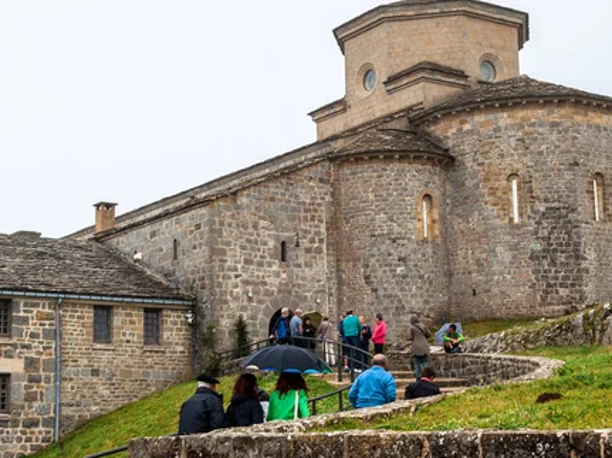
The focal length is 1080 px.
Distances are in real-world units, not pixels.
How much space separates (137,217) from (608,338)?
27.0 metres

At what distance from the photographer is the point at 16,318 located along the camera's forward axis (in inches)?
1165

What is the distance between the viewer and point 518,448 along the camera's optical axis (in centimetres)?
705

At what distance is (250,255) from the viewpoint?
32817 mm

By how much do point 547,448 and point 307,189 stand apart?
27.6m

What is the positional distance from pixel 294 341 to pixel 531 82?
12.5 m

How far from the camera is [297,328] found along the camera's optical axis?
29304 millimetres

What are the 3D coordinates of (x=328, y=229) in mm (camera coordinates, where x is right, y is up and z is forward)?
(724, 1, 34623)

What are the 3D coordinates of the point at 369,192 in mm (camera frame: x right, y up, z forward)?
(2017, 1168, 34283)

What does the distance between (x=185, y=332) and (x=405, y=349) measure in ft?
23.3

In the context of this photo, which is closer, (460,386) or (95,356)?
(460,386)

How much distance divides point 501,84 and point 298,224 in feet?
28.0

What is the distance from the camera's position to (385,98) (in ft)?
130

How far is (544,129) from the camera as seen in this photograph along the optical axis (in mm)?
34099

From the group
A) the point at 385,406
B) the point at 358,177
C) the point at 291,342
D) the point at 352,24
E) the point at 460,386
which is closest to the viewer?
the point at 385,406

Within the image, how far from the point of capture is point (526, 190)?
3404cm

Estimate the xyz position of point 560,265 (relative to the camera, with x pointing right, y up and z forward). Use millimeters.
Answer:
(7764, -1126, 33419)

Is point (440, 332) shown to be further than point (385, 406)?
Yes

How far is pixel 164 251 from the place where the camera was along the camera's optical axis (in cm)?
3455

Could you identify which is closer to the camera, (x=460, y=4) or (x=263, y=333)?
(x=263, y=333)

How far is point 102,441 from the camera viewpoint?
27.5 metres

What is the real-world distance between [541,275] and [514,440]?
1064 inches

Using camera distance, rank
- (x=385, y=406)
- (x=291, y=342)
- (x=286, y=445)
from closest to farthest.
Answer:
(x=286, y=445) → (x=385, y=406) → (x=291, y=342)
